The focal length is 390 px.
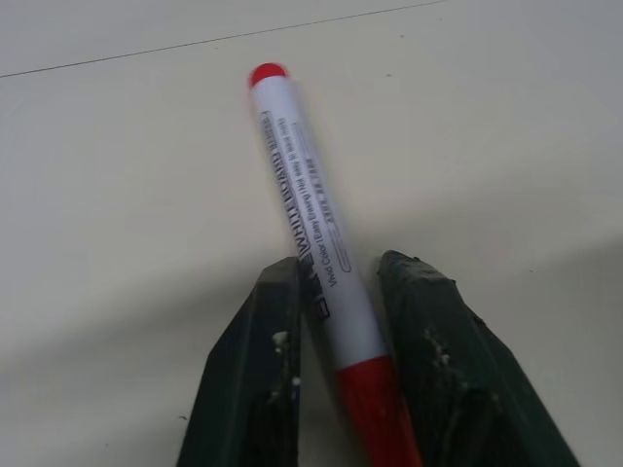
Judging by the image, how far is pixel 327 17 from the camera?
166 mm

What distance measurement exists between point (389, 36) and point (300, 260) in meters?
0.115

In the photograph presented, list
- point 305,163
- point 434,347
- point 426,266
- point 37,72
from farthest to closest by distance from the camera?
point 37,72 > point 305,163 > point 426,266 > point 434,347

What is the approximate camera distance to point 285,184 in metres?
0.108

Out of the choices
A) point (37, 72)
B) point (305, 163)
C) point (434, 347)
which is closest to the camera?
point (434, 347)

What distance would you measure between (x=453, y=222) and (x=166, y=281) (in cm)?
8.5

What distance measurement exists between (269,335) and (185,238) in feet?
0.191

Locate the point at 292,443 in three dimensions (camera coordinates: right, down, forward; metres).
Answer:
(-0.003, 0.036, 0.066)

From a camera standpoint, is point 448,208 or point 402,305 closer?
point 402,305

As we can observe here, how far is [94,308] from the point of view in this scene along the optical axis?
106 mm

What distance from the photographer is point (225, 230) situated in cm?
11.4

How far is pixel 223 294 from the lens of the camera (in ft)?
0.344

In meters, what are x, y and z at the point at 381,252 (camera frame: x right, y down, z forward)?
(0.020, 0.004, 0.108)

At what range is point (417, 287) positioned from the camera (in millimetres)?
75

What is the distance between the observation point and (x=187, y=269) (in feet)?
0.360

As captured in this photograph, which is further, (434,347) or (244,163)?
(244,163)

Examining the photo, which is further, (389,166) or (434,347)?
(389,166)

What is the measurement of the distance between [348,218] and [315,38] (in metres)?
0.090

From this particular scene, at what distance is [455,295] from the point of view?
7.3 centimetres

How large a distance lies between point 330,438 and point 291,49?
5.54 inches

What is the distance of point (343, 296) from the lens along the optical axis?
92 millimetres

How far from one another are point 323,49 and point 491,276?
4.31 inches

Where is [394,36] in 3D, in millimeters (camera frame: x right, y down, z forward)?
(36, -84, 160)
